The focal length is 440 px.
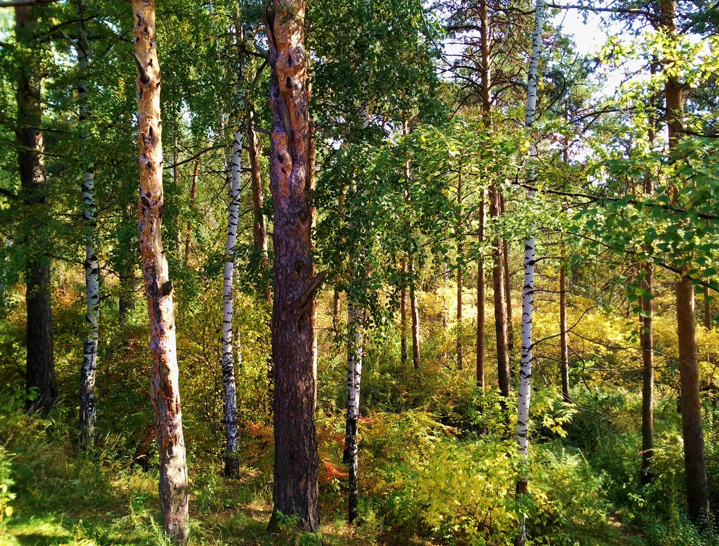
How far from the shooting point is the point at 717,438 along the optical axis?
9.88 m

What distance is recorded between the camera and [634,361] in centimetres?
1471

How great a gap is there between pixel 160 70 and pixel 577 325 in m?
14.6

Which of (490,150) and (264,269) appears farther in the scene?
(264,269)

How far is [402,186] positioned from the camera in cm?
551

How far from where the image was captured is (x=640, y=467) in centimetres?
1020

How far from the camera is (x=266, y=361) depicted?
9.30m

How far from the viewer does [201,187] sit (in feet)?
60.2

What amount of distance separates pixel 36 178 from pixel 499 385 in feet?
37.1

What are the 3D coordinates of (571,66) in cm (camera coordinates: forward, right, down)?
(591, 286, -279)

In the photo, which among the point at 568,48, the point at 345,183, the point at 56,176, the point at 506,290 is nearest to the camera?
the point at 345,183

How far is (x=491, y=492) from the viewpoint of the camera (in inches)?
237

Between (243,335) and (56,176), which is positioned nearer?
(243,335)

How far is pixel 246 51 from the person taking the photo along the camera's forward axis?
6867 millimetres

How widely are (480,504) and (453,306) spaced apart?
1283 centimetres

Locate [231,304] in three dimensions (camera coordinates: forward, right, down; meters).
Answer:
(8.03, -2.34, 0.57)

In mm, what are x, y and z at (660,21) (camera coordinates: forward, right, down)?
(7500, 5145, -4310)

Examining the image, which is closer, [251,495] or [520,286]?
[251,495]

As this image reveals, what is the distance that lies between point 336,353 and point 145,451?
4.38 m

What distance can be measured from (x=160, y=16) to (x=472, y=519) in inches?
384

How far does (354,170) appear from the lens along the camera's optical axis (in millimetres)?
5645

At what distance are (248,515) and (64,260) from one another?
5134 millimetres

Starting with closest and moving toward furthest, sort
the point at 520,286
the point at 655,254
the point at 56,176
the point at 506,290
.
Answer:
the point at 655,254
the point at 56,176
the point at 506,290
the point at 520,286
